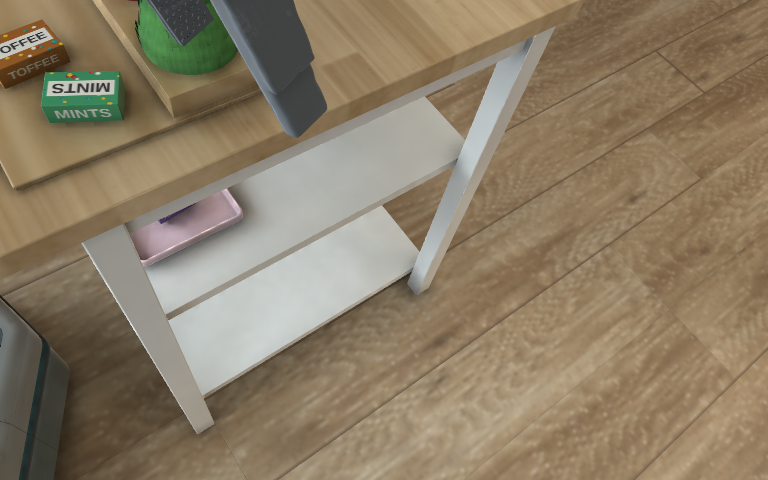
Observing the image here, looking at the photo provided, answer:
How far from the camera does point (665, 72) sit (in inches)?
71.71

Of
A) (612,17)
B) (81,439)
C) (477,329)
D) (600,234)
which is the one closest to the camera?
(81,439)

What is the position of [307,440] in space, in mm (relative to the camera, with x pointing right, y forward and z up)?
(-147, 1133, -385)

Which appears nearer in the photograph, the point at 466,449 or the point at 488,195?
the point at 466,449

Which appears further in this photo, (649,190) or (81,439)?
(649,190)

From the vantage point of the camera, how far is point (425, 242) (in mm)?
1162

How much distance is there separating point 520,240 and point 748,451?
2.143 feet

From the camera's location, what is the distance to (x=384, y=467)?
44.43 inches

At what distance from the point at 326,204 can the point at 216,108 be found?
1.190 feet

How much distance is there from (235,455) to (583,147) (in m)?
1.171

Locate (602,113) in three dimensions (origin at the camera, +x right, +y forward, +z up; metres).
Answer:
(0.626, 1.692, 0.363)

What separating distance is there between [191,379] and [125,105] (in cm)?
49.7

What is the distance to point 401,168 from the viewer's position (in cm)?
91.1

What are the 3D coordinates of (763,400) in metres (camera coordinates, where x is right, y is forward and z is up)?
(0.844, 1.313, -0.357)

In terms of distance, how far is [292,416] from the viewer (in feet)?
3.777

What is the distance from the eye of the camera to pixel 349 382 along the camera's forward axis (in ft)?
3.938

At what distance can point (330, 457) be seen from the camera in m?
1.124

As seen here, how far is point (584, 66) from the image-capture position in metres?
1.782

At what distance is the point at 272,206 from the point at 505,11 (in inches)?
16.10

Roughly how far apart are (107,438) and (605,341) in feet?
3.430

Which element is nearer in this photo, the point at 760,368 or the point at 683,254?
the point at 760,368

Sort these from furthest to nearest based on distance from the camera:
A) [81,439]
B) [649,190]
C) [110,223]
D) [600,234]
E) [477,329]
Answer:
1. [649,190]
2. [600,234]
3. [477,329]
4. [81,439]
5. [110,223]

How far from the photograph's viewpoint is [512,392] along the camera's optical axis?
1239mm
